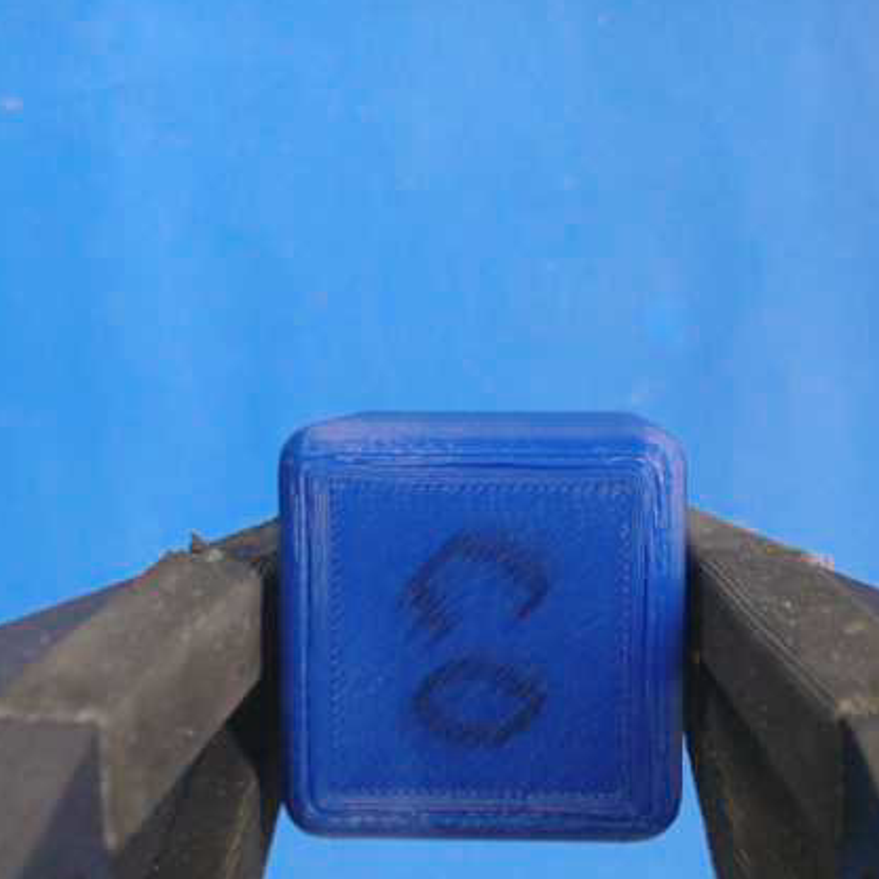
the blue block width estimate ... 4 cm
